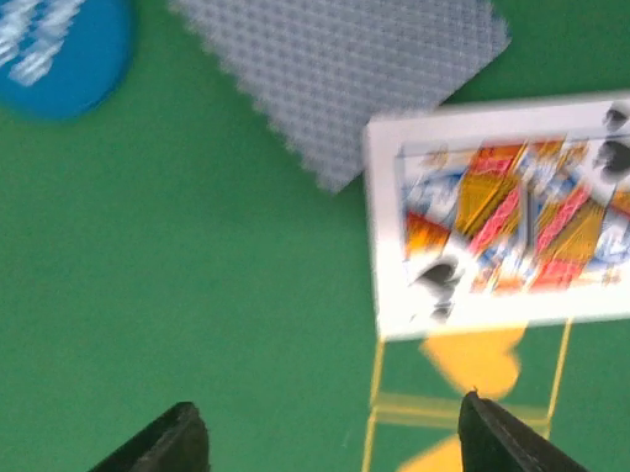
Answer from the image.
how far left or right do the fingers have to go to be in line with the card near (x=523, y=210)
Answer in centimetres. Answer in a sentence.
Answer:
The left-right offset of the card near (x=523, y=210) with respect to the end effector is 5.2 centimetres to the right.
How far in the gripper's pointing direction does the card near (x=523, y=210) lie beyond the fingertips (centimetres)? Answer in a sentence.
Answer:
Along the gripper's pointing direction, the card near (x=523, y=210) lies ahead of the fingertips by 5.3 centimetres.
